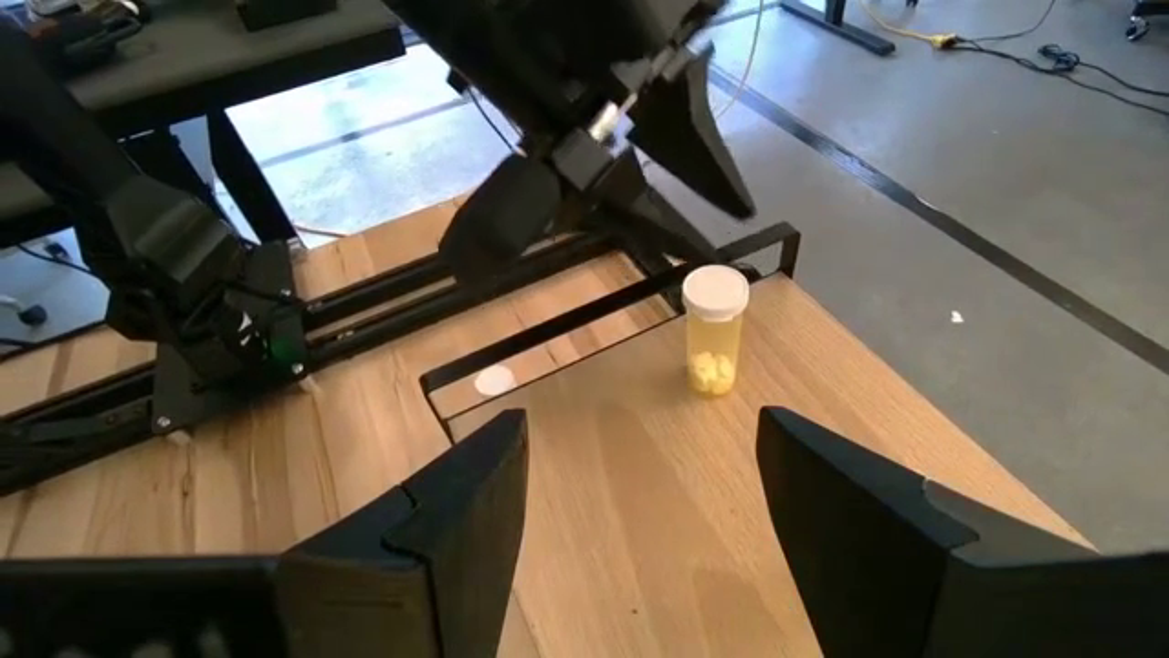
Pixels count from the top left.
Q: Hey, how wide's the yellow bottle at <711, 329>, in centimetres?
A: About 2.3 cm
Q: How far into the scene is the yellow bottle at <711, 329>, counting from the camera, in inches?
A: About 9.7 in
